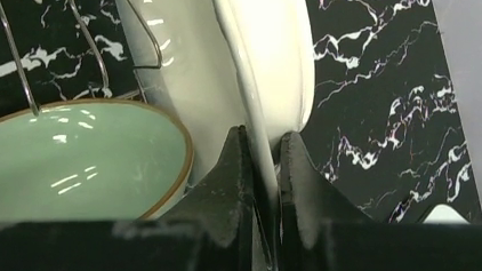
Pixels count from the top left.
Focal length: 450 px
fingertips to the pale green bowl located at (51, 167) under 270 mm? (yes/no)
Yes
